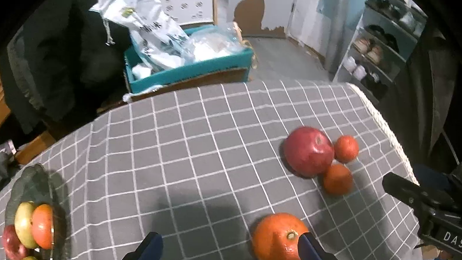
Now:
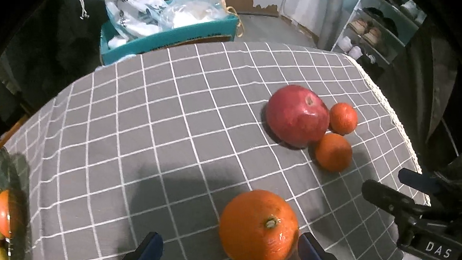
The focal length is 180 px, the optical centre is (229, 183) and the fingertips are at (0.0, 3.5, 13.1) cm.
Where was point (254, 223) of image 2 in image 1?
[279, 236]
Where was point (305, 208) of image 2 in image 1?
[315, 225]
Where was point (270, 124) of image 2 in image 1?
[287, 158]
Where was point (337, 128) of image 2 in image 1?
[341, 158]
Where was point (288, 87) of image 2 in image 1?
[302, 129]
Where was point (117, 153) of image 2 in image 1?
[163, 181]
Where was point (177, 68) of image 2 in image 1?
[207, 106]
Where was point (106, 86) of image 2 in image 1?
[144, 119]
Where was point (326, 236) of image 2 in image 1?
[332, 246]
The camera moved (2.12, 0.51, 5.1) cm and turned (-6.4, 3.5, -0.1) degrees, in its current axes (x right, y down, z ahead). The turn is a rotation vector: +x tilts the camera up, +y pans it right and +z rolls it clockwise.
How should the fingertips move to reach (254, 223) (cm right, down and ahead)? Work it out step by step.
Match in image 1: (279, 236)
Lens distortion: too large to triangulate
Depth by eye ~ 11.5 cm
Right of the camera = (x - centre x) * depth / focal length = (254 - 229) * 11.5 / 180 = 1.6 cm
Down from the camera = (y - centre y) * depth / focal length = (223 - 183) * 11.5 / 180 = 2.6 cm
Offset = (right, down, depth) - fingertips = (1.6, 2.6, 11.5) - (0.0, 3.5, 13.1) = (1.6, -0.9, -1.6) cm
Between the fingers? maybe
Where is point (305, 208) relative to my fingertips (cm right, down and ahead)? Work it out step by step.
Match in image 1: (315, 225)
Lens distortion: too large to triangulate
Depth by eye ~ 17.6 cm
Right of the camera ~ 8.1 cm
Down from the camera ~ 2.7 cm
Offset = (right, down, depth) - fingertips = (8.1, 2.7, 17.6) - (0.0, 3.5, 13.1) = (8.1, -0.8, 4.5) cm
Between the fingers? no
